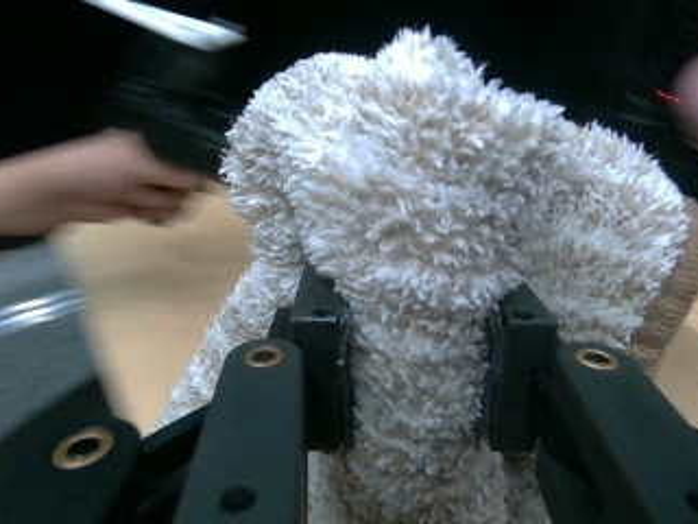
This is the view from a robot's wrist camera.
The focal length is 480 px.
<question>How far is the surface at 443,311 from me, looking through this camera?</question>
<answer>~0.083m</answer>
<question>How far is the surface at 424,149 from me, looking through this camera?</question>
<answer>~0.081m</answer>
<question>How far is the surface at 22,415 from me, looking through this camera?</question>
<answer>~1.002m</answer>
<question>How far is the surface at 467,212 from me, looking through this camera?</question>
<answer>~0.082m</answer>
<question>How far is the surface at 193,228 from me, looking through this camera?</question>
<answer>~0.521m</answer>
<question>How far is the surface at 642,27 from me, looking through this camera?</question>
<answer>~1.252m</answer>
